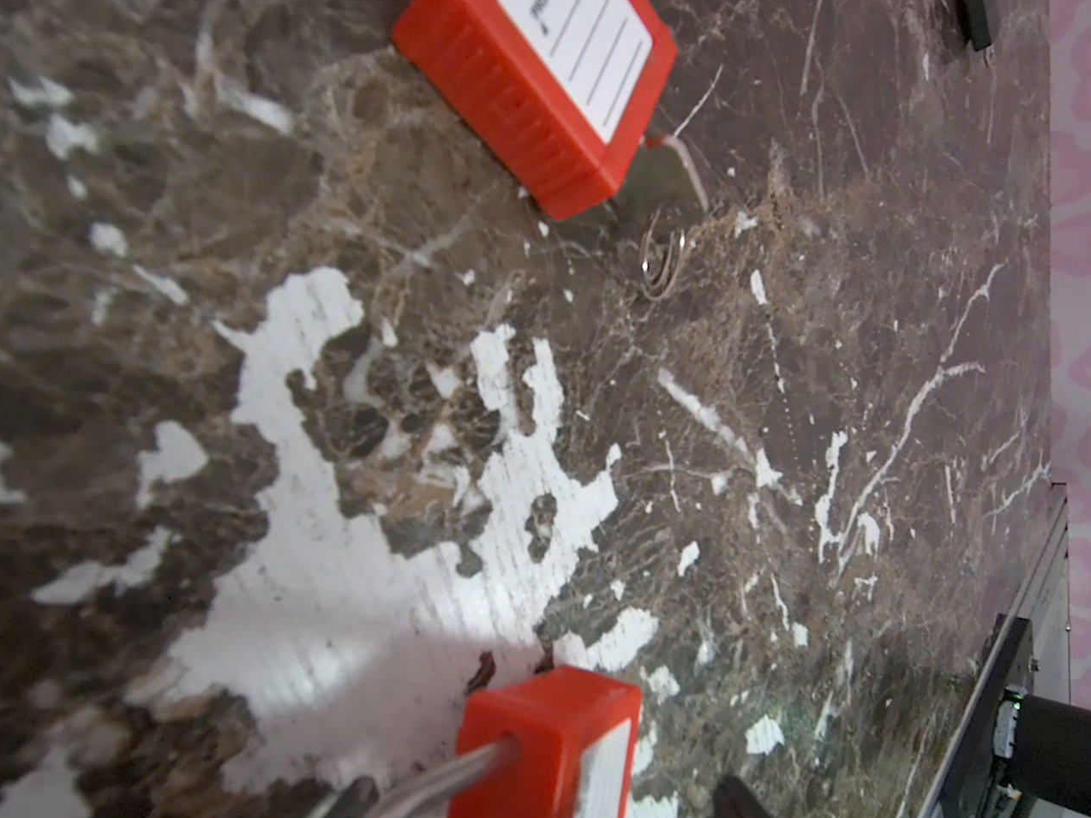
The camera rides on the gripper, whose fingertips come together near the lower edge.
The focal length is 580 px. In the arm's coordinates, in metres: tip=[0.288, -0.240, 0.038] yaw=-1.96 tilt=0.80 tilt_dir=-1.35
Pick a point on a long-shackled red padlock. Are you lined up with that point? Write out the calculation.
Long-shackled red padlock: pixel (533, 782)
Where the gripper would land if it went straight down: (528, 806)
Gap right in the image ~ 0.002 m
Gap up in the image ~ 0.003 m
Image right, in the arm's axes = (cos(yaw), sin(yaw)) = (cos(-1.96), sin(-1.96)) = (-0.379, -0.925)
Image up, in the arm's axes = (-sin(yaw), cos(yaw)) = (0.925, -0.379)
Move = gap right * image right + gap up * image up = 0.002 * (-0.379, -0.925) + 0.003 * (0.925, -0.379) = (0.002, -0.003) m
Goal = tip + move = (0.288, -0.240) + (0.002, -0.003) = (0.290, -0.243) m
Length of the move = sqrt(0.002**2 + (-0.003)**2) = 0.004 m
Lined up (within 0.02 m)? 0.004 < 0.02, so yes
